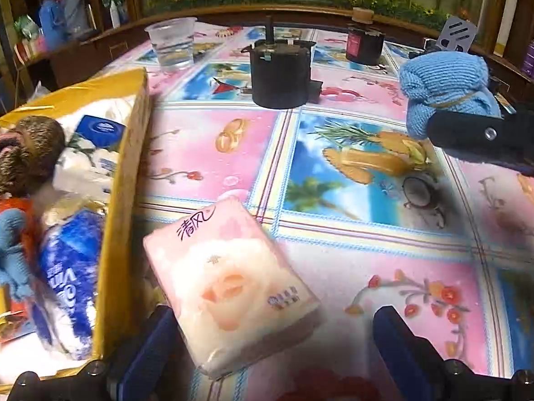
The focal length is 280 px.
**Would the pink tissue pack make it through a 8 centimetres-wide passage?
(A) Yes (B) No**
A

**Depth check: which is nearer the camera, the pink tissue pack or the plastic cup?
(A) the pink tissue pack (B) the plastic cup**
A

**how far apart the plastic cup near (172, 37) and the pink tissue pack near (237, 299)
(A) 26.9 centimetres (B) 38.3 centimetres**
B

